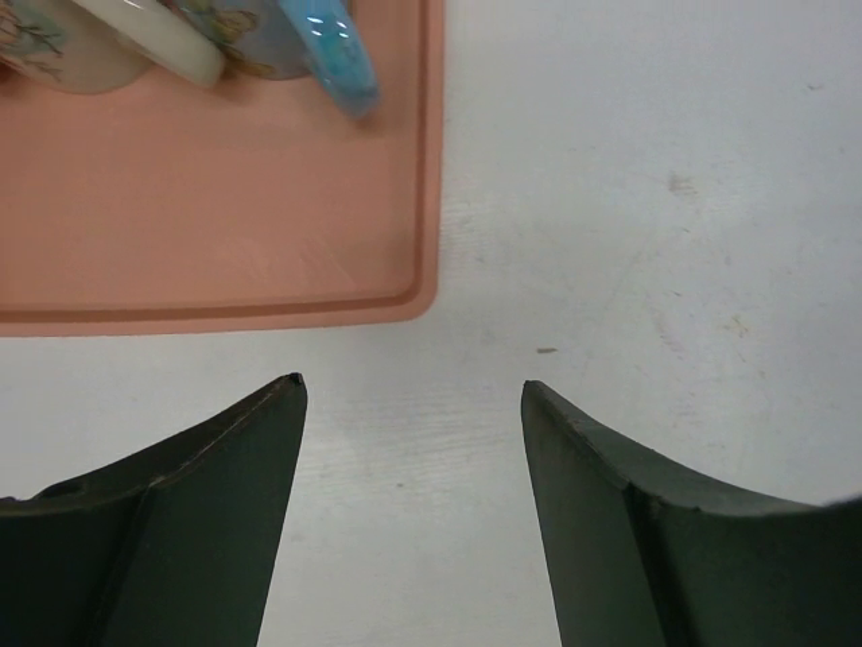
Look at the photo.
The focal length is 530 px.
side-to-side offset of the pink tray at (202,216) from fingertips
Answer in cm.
Around 12 cm to the left.
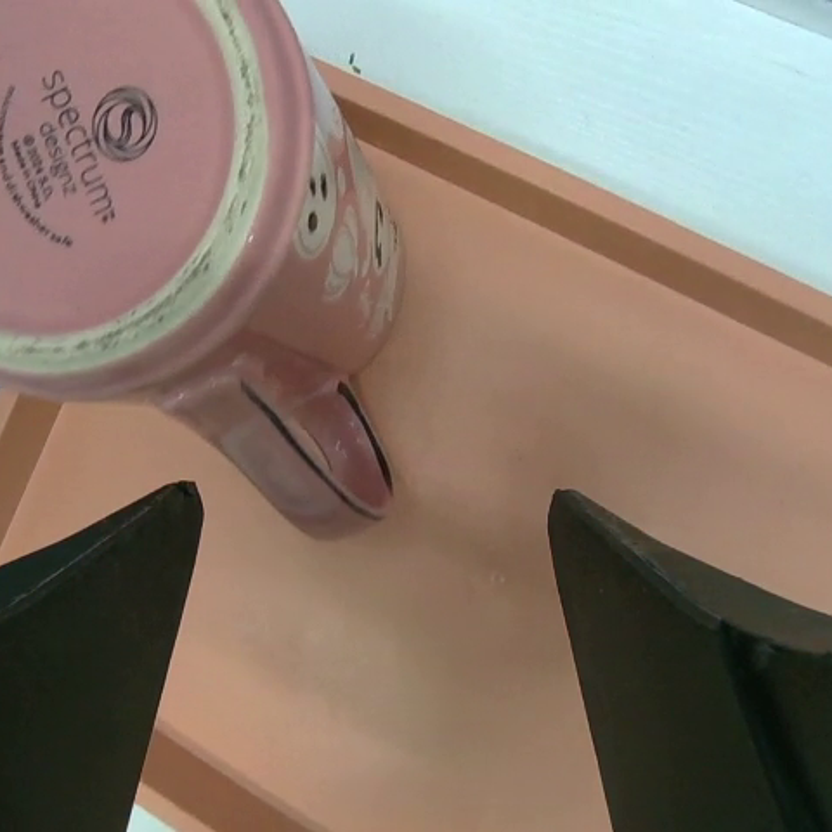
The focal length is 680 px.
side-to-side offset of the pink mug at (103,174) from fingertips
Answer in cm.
Around 4 cm to the left.
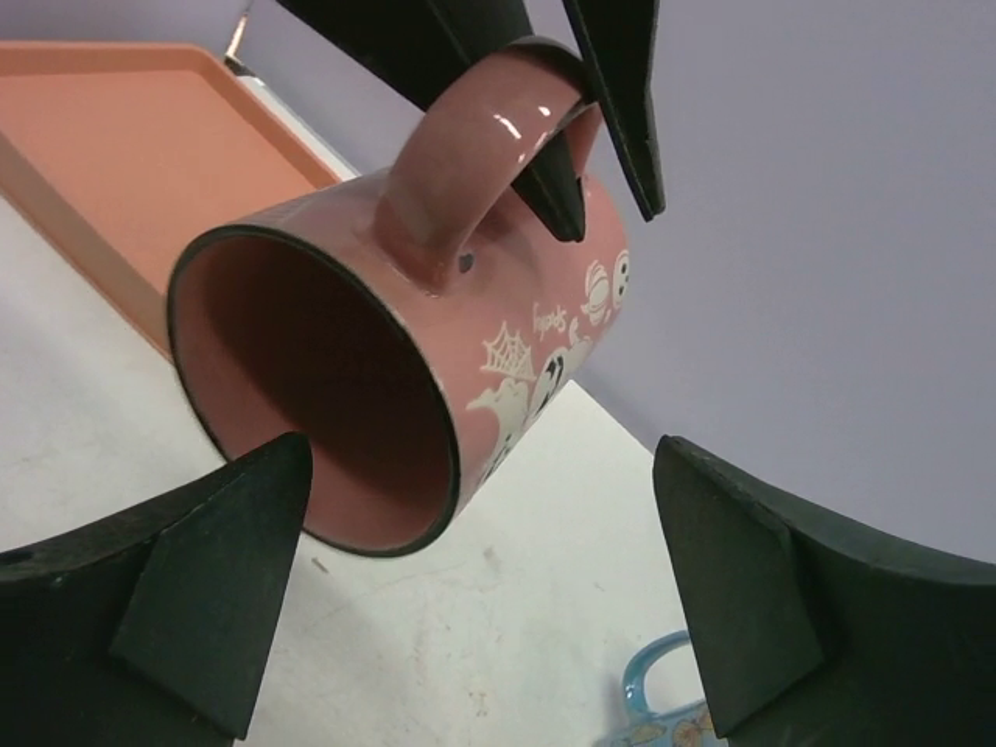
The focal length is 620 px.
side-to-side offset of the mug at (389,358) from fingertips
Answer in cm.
Around 3 cm to the left.
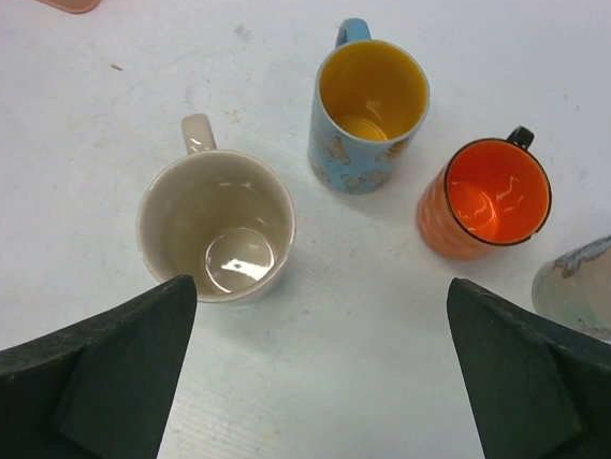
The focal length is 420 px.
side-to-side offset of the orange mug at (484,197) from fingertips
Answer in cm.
Around 15 cm to the right.
